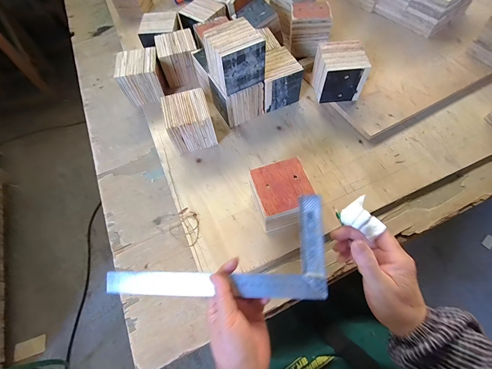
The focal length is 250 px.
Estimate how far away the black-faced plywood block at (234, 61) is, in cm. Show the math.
Endpoints: (234, 20), (233, 93)
Physical size ≈ 14.7 cm
Size in pixels = √((234 − 233)² + (93 − 20)²) = 73 px
Depth = focal length × physical size ÷ size in pixels = 250 × 14.7 ÷ 73 = 50.3 cm
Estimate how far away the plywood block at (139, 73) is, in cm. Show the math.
Endpoints: (131, 50), (146, 104)
Physical size ≈ 14.2 cm
Size in pixels = √((146 − 131)² + (104 − 50)²) = 56 px
Depth = focal length × physical size ÷ size in pixels = 250 × 14.2 ÷ 56 = 63.4 cm
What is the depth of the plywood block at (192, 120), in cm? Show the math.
Endpoints: (179, 92), (195, 151)
Physical size ≈ 13.3 cm
Size in pixels = √((195 − 179)² + (151 − 92)²) = 61 px
Depth = focal length × physical size ÷ size in pixels = 250 × 13.3 ÷ 61 = 54.5 cm
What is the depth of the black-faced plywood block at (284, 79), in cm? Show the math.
Endpoints: (283, 46), (283, 107)
Physical size ≈ 14.4 cm
Size in pixels = 107 − 46 = 61 px
Depth = focal length × physical size ÷ size in pixels = 250 × 14.4 ÷ 61 = 59.0 cm
